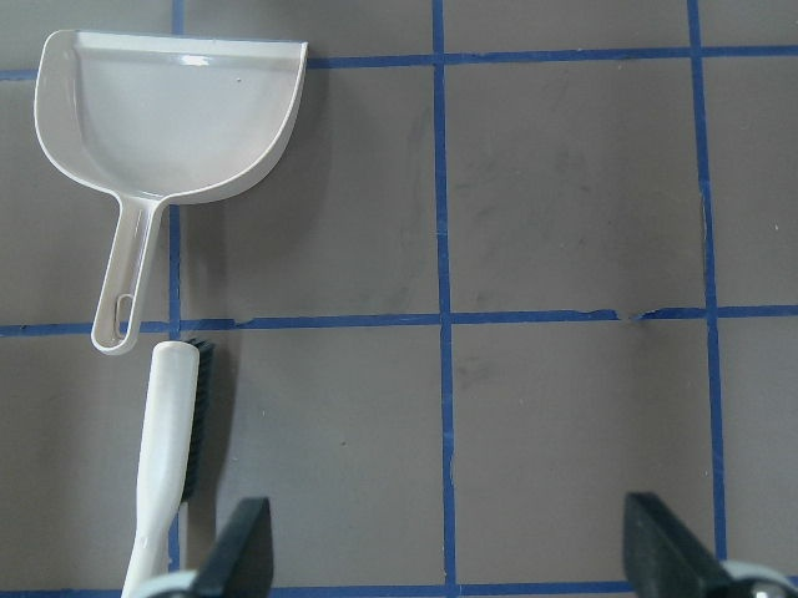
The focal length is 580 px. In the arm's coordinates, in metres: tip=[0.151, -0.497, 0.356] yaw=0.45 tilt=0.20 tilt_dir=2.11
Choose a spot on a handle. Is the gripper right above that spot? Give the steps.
Handle: pixel (122, 292)
Spot straight below the gripper: (425, 408)
Error right in the image ≈ -0.239 m
Error up in the image ≈ 0.101 m
Image right, in the arm's axes = (cos(yaw), sin(yaw)) = (cos(0.45), sin(0.45)) = (0.900, 0.435)
Image up, in the arm's axes = (-sin(yaw), cos(yaw)) = (-0.435, 0.900)
Move = error right × image right + error up × image up = -0.239 × (0.900, 0.435) + 0.101 × (-0.435, 0.900) = (-0.259, -0.013) m
New position = tip + move = (0.151, -0.497) + (-0.259, -0.013) = (-0.108, -0.510) m
Length of the move = √((-0.259)² + (-0.013)²) = 0.259 m
Lined up (within 0.02 m)? 0.259 ≥ 0.02, so no
